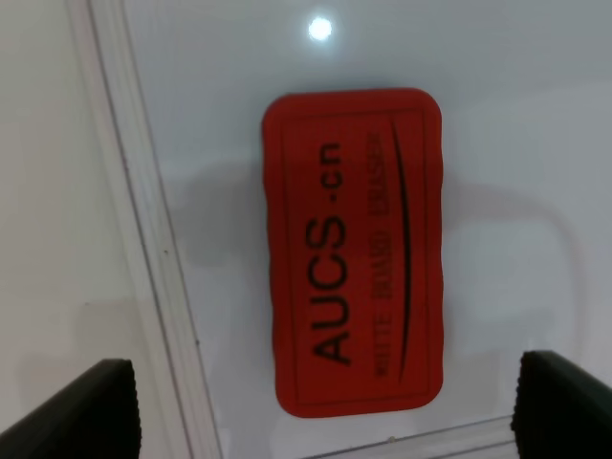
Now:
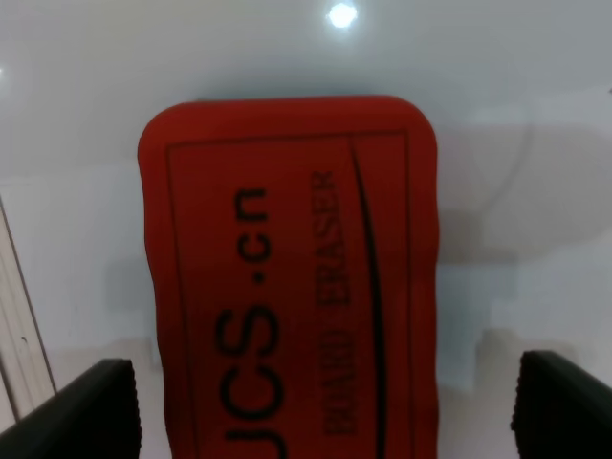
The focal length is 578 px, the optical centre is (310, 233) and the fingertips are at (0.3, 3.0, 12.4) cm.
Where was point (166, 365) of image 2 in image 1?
[273, 256]
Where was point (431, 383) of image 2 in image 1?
[438, 263]
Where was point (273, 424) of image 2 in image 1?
[340, 292]
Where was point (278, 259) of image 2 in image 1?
[346, 186]
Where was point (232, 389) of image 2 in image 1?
[315, 270]
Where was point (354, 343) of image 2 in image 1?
[391, 239]
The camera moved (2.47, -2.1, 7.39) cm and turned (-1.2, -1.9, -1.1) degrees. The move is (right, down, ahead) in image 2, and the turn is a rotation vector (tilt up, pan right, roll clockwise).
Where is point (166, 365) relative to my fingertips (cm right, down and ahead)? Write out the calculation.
Same point in image 1: (273, 256)
Lens distortion: small
Corrected for the turn = (273, 256) rotated by (1.2, 1.9, 1.1) degrees = (292, 243)
Disparity in x = 292 - 166 = 126 px
Pixels from centre = 292 - 310 = -18 px
Depth = (focal length * move right - pixels from centre * move ahead) / disparity = (578 * 2.47 - (-18) * 7.39) / 126 = (1427.66 - (-133.02)) / 126 = 1560.68 / 126 = 12.4 cm
Right of the camera = (x - centre x) * depth / focal length = (166 - 310) * 12.4 / 578 = -3.1 cm
Down from the camera = (y - centre y) * depth / focal length = (365 - 233) * 12.4 / 578 = 2.8 cm
Offset = (right, down, depth) - fingertips = (-3.1, 2.8, 12.4) - (0.3, 3.0, 12.4) = (-3.4, -0.2, 0.0) cm
Between the fingers? maybe
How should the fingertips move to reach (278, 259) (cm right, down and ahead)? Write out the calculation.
Same point in image 1: (346, 186)
Lens distortion: small
Corrected for the turn = (346, 186) rotated by (1.2, 1.9, 1.1) degrees = (366, 175)
Disparity in x = 366 - 278 = 88 px
Pixels from centre = 366 - 310 = 56 px
Depth = (focal length * move right - pixels from centre * move ahead) / disparity = (578 * 2.47 - 56 * 7.39) / 88 = (1427.66 - 413.84) / 88 = 1013.82 / 88 = 11.5 cm
Right of the camera = (x - centre x) * depth / focal length = (278 - 310) * 11.5 / 578 = -0.6 cm
Down from the camera = (y - centre y) * depth / focal length = (259 - 233) * 11.5 / 578 = 0.5 cm
Offset = (right, down, depth) - fingertips = (-0.6, 0.5, 11.5) - (0.3, 3.0, 12.4) = (-0.9, -2.5, -0.9) cm
Between the fingers? no
